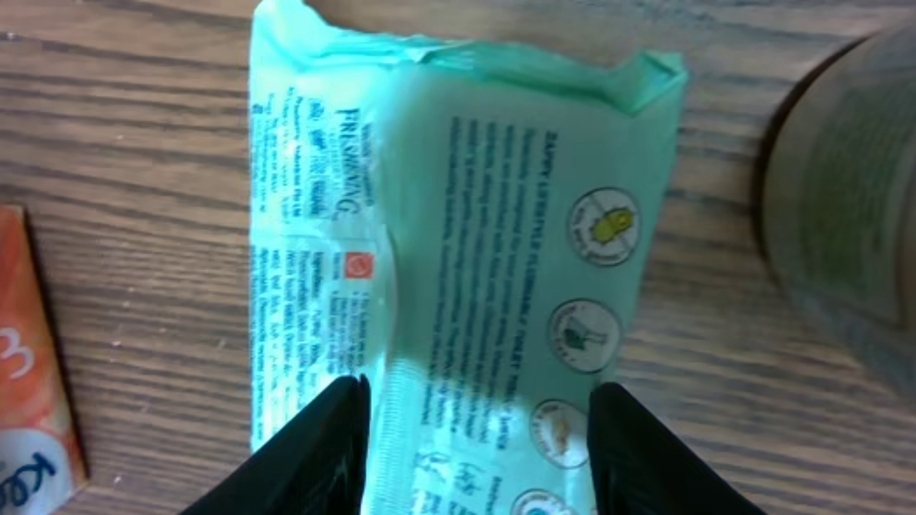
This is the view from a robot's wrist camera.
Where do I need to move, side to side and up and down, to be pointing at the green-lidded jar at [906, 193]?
right 50 mm, up 44 mm
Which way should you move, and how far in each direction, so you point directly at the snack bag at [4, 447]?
left 106 mm, down 31 mm
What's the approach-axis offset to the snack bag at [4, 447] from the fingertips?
18 mm
